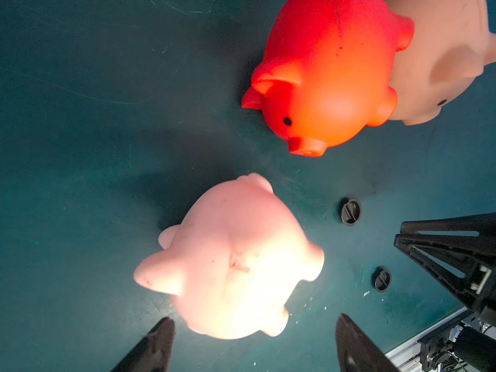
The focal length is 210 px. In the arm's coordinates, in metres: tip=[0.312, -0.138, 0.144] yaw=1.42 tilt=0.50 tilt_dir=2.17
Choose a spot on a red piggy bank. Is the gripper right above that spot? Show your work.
Red piggy bank: at (320, 90)
Spot straight below the gripper: (240, 285)
Gap right in the image ≈ 0.065 m
Gap up in the image ≈ 0.107 m
Image right, in the arm's axes = (cos(yaw), sin(yaw)) = (cos(1.42), sin(1.42)) = (0.150, 0.989)
Image up, in the arm's axes = (-sin(yaw), cos(yaw)) = (-0.989, 0.150)
Move = gap right × image right + gap up × image up = 0.065 × (0.150, 0.989) + 0.107 × (-0.989, 0.150) = (-0.096, 0.080) m
Target = tip + move = (0.312, -0.138) + (-0.096, 0.080) = (0.216, -0.058) m
Length of the move = √((-0.096)² + 0.080²) = 0.125 m
Lined up (within 0.02 m)? 0.125 ≥ 0.02, so no
